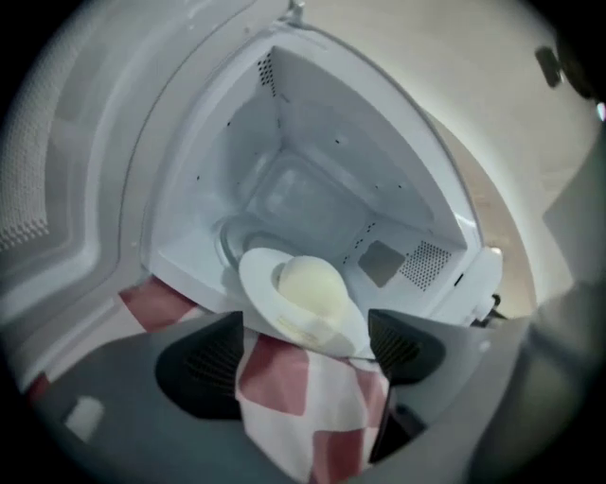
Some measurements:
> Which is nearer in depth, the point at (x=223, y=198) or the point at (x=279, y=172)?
The point at (x=223, y=198) is nearer.
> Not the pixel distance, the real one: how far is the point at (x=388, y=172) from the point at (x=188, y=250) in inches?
I'd say 10.2 inches.
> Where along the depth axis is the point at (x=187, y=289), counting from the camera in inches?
I'd estimate 4.2 inches.
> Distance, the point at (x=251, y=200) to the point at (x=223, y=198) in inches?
Looks like 5.0 inches.
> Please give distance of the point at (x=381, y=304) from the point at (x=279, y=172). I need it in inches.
About 13.7 inches, straight-line.
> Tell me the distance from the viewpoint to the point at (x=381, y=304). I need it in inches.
It's roughly 8.0 inches from the lens.
